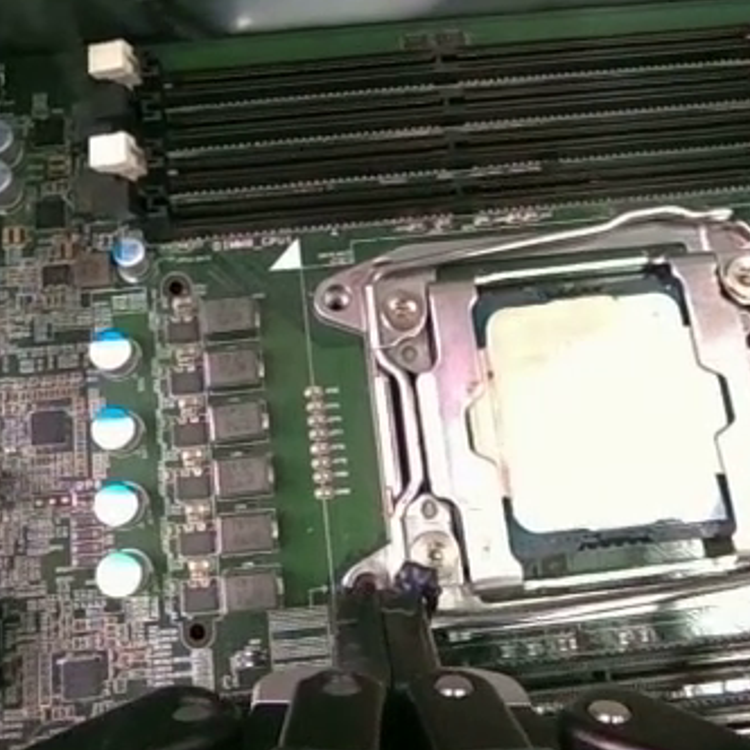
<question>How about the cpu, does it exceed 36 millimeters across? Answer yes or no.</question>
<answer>Yes.</answer>
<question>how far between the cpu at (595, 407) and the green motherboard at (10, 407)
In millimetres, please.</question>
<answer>~114 millimeters</answer>
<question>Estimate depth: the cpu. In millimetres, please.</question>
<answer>About 170 millimeters from the camera.</answer>
